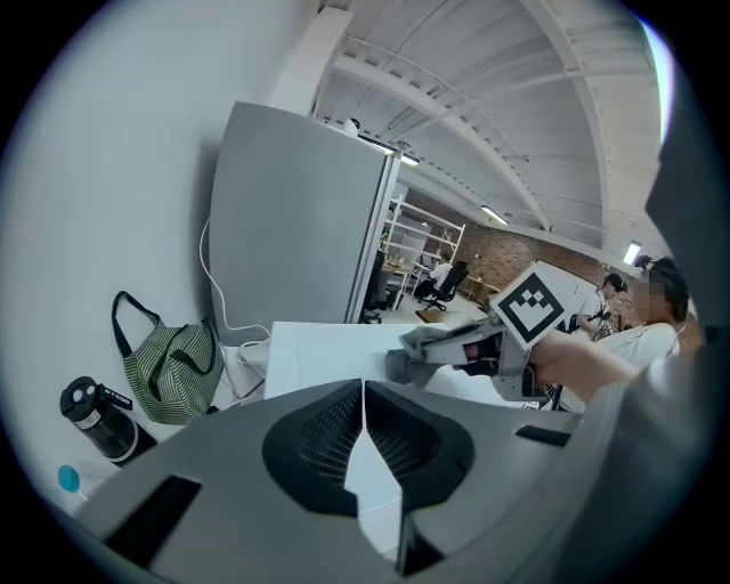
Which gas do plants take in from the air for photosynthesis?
Carbon dioxide.
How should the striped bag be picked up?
By its dark handles.
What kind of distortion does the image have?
Strong fisheye curving, with dark corners.
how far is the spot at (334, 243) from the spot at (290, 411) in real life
21.6 inches
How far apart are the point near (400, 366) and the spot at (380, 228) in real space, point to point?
20.0 inches
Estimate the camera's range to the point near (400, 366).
9.7 inches
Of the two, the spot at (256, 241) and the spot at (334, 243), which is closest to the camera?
The spot at (256, 241)
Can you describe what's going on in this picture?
A wide fisheye view shows a white table in a large workshop-like room, with another hand-held gripper bearing a black and white square marker reaching in from the right. A striped bag and a dark bottle sit to the left near a plain wall and a tall grey panel. People, shelving and a brick wall are visible in the background.
